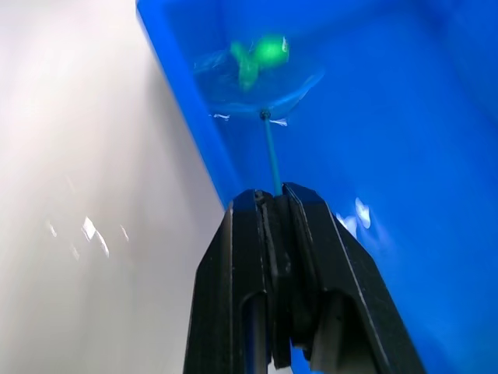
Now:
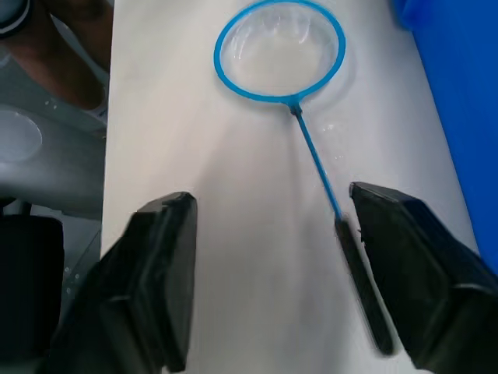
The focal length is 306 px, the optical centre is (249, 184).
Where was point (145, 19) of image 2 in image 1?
out of view
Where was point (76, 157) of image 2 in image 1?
out of view
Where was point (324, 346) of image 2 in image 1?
out of view
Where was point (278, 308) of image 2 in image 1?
out of view
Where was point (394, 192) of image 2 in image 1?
on the gripper
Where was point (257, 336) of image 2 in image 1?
out of view
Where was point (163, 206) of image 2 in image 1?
on the gripper
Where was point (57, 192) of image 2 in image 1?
out of view
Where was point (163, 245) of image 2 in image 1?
on the gripper
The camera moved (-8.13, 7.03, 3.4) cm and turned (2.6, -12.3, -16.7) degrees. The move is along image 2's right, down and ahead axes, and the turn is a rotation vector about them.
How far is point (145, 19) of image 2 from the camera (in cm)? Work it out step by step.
Match in image 1: out of view, so can't triangulate
Depth by eye ≈ 20.3 cm
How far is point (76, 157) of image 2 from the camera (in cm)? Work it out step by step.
Match in image 1: out of view, so can't triangulate
Depth by eye ≈ 33.5 cm
